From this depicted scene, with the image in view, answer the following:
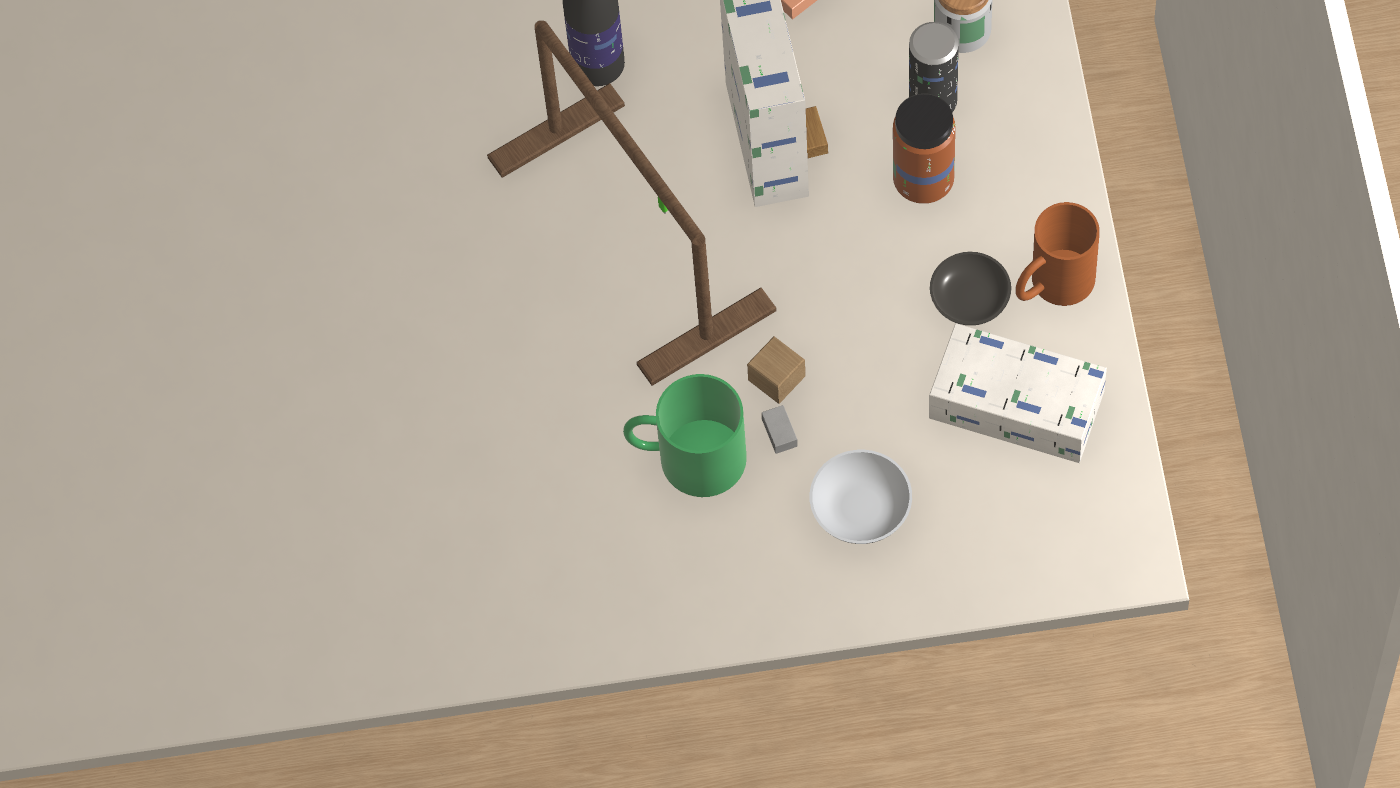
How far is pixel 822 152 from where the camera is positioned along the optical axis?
4942 millimetres

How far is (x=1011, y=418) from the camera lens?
15.542 feet

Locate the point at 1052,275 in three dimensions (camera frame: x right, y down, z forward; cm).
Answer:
(37.5, -12.6, 480.0)

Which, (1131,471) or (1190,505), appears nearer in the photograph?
(1131,471)

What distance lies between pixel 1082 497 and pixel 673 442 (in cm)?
43.7

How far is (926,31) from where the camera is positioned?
4855mm

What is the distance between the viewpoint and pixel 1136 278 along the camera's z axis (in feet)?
19.14

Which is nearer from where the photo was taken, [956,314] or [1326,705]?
[956,314]

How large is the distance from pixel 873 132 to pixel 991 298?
242mm

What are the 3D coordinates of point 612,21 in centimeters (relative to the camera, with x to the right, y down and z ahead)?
(-9.5, -40.3, 488.9)

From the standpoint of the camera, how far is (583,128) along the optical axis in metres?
4.97

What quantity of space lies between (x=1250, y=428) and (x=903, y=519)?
104.3 cm

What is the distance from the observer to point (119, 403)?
4.85 m

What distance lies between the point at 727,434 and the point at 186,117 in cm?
71.9

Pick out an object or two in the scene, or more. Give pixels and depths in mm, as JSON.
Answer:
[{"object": "bowl", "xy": [860, 496], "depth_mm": 4767}, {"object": "mug", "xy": [697, 435], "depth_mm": 4805}]

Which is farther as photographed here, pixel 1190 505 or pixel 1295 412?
pixel 1190 505

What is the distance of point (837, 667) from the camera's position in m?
5.62

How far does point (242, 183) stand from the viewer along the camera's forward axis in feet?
16.28
